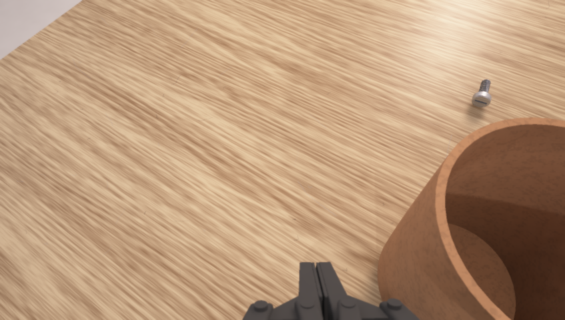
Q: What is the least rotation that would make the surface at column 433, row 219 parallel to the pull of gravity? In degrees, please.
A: 1
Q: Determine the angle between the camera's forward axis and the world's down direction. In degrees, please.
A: 30
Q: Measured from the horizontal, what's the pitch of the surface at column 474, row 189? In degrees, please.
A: 89
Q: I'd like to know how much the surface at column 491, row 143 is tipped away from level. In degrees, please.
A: 90
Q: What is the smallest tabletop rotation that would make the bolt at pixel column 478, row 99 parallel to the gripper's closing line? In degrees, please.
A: 63
